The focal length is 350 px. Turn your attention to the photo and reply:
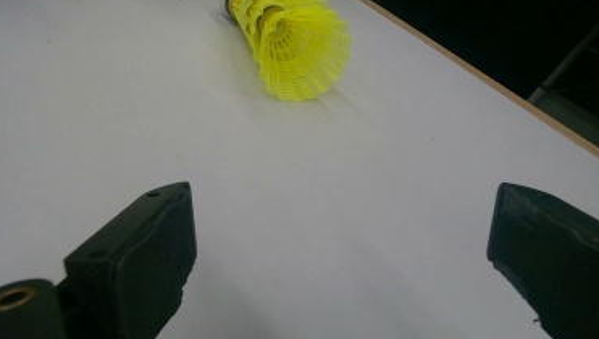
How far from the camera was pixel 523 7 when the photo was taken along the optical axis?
51.65 inches

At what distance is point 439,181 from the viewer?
0.230 m

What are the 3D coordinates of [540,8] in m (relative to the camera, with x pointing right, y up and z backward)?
(0.899, 0.601, -1.283)

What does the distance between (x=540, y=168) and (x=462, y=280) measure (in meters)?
0.171

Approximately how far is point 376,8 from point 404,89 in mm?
265

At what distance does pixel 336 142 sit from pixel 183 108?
95 millimetres

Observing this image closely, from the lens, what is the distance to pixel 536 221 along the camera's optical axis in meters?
0.076

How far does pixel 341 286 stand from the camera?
0.152 meters

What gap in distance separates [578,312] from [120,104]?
0.685ft

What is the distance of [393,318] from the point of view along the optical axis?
5.84 inches

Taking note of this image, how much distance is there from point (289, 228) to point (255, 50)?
0.138 metres

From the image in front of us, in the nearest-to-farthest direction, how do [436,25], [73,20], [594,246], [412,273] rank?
[594,246] → [412,273] → [73,20] → [436,25]

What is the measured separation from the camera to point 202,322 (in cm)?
12.6

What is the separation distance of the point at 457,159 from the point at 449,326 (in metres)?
0.139

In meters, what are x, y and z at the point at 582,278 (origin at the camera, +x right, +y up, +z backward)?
(0.055, -0.021, -0.066)

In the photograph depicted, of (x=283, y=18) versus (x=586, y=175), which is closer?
(x=283, y=18)

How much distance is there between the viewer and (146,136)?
0.600ft

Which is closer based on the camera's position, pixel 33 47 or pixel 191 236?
pixel 191 236

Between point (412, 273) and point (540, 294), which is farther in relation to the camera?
point (412, 273)

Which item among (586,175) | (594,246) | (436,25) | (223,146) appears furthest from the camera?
(436,25)

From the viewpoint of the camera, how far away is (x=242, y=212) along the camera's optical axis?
0.545 feet

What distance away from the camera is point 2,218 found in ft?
0.434

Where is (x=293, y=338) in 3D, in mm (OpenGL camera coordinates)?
(-2, -64, -131)
